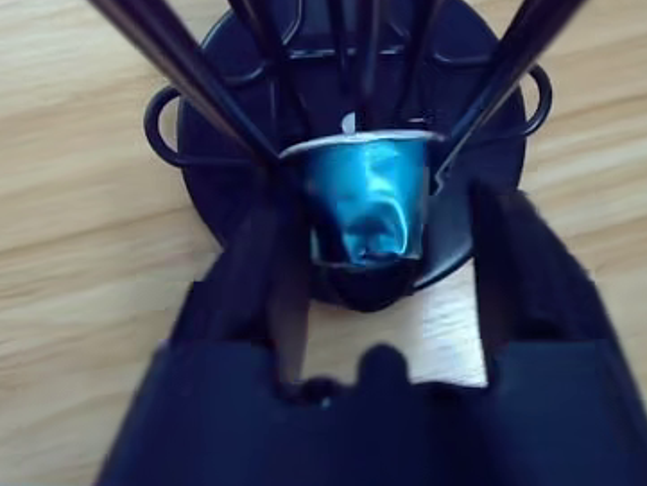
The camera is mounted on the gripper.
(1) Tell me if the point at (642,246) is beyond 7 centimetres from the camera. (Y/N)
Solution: Y
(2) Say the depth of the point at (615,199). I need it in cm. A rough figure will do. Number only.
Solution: 17
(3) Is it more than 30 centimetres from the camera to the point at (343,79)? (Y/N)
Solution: N
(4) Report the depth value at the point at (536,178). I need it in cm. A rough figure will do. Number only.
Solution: 17
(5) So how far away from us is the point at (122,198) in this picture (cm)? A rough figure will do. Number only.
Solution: 18
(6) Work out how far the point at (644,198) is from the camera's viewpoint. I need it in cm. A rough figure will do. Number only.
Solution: 17
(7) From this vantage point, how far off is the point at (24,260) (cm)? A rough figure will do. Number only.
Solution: 18
